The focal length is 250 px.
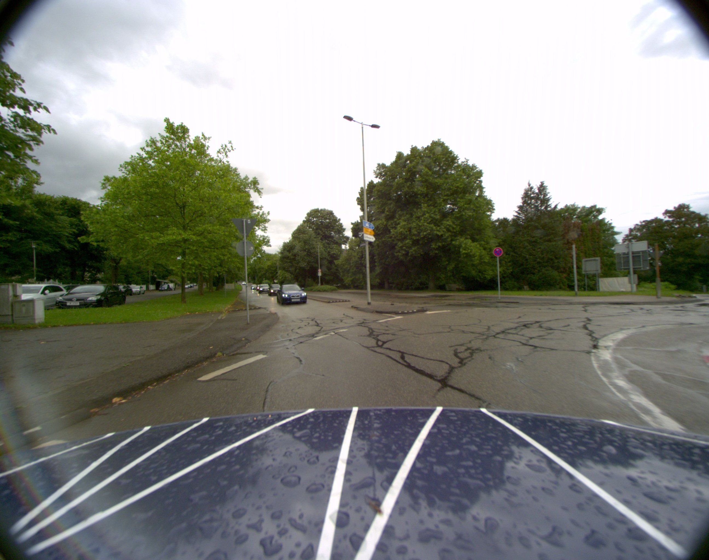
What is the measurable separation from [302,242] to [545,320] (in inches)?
1821

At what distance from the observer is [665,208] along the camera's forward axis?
5060 cm

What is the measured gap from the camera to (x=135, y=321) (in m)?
10.1

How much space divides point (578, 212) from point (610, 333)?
44.4m

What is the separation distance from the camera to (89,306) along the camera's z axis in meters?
12.9

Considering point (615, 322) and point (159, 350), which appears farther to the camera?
point (615, 322)

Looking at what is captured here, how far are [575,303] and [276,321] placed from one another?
15478 mm

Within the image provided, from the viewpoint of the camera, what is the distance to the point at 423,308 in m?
12.3

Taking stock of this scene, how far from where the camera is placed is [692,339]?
5904 mm

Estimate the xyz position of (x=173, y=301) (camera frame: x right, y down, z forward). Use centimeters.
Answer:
(-1513, 151, 2058)

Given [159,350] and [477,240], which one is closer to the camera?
[159,350]

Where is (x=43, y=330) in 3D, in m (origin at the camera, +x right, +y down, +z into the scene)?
(-10.81, 1.67, 8.62)

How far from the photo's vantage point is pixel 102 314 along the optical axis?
11.7 m

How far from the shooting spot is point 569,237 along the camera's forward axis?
29.1 meters

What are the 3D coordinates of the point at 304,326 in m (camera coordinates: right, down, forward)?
(-1.93, 1.64, 9.31)

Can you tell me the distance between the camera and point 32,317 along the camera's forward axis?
885 cm

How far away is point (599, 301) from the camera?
14010 millimetres

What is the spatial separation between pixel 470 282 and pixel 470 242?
57.5ft

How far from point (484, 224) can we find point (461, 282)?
15.0 metres

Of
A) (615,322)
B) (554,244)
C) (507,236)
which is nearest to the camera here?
(615,322)

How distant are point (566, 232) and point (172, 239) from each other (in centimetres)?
3746

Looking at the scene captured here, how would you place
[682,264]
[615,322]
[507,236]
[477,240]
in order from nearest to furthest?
[615,322] → [477,240] → [507,236] → [682,264]

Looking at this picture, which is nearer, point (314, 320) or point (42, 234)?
point (314, 320)
